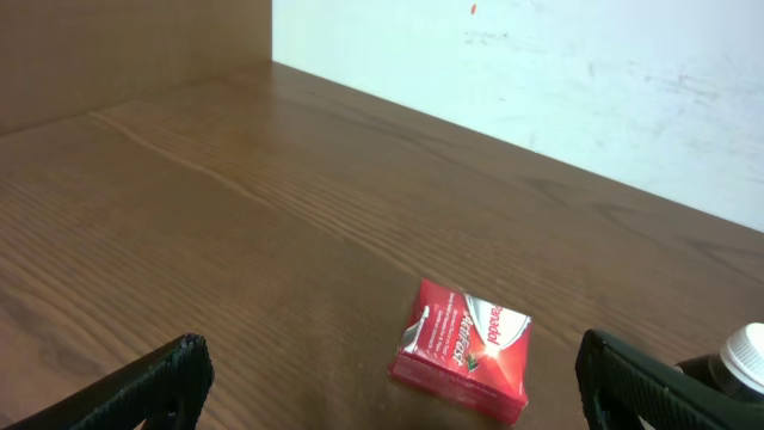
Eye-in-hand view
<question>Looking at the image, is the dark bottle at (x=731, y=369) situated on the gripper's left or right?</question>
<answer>right</answer>
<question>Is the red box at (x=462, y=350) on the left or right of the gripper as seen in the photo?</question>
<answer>right</answer>
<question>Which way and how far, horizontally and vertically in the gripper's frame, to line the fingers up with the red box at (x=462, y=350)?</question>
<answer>0.05 meters to the right and 0.12 meters down</answer>
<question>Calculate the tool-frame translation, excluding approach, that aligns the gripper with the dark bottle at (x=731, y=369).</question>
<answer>0.17 meters to the right and 0.08 meters down</answer>
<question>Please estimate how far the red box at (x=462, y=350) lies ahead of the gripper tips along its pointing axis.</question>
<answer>0.11 meters</answer>
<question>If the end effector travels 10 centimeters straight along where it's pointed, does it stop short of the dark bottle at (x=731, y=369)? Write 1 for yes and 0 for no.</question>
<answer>0</answer>
